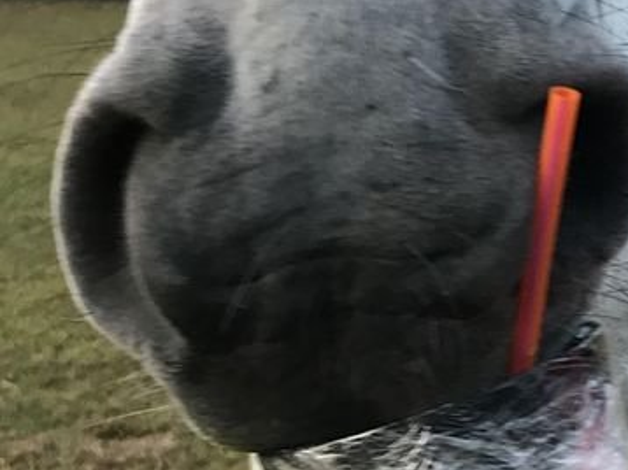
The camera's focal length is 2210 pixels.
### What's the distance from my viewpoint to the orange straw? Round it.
57 centimetres

